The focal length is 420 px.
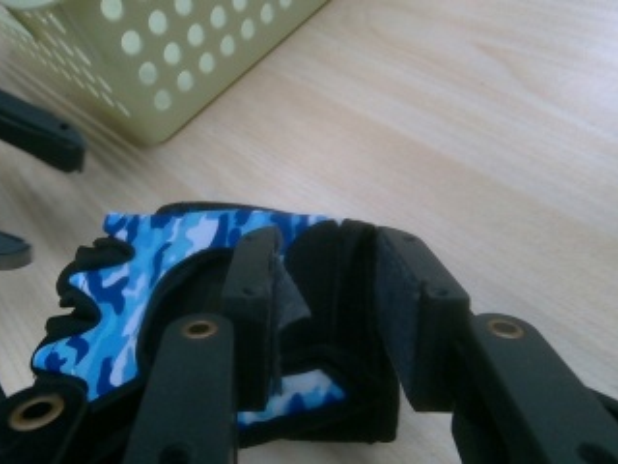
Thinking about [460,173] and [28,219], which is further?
[28,219]

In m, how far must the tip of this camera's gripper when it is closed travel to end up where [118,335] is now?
0.061

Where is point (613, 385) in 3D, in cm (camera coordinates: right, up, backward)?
(9.0, -4.6, -12.9)

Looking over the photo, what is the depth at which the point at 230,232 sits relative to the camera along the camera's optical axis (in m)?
0.136

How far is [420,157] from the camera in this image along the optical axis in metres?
0.183

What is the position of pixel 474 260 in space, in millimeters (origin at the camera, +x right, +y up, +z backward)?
(60, -10, -156)

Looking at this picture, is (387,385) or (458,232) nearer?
(387,385)

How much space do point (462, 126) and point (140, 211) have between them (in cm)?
15.1

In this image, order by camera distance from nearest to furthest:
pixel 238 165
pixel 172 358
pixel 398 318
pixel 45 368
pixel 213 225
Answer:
pixel 172 358 → pixel 398 318 → pixel 45 368 → pixel 213 225 → pixel 238 165

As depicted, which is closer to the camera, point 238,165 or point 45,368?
point 45,368

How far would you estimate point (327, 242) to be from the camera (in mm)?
117

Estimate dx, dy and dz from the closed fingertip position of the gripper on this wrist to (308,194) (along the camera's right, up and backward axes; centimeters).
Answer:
(-0.3, 2.3, -7.0)

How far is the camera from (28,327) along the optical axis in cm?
17.1

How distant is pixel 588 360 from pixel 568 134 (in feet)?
0.307

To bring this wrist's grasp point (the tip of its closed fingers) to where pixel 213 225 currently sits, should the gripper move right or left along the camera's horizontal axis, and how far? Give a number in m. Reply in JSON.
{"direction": "left", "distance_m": 0.036}

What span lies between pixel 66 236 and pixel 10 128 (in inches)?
2.21

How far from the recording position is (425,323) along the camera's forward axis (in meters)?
0.075

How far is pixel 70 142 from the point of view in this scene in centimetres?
16.1

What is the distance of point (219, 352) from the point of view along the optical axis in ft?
0.206

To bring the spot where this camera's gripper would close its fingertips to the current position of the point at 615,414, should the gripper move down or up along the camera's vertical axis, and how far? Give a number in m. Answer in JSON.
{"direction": "down", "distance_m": 0.020}

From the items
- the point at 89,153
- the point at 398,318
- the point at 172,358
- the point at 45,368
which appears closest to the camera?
the point at 172,358

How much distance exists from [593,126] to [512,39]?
0.064 m

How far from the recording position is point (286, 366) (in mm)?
92

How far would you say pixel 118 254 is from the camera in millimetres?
148

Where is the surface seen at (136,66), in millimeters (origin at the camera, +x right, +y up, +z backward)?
(-75, 71, -177)

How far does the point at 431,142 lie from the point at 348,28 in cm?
9.7

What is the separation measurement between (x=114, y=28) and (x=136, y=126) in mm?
55
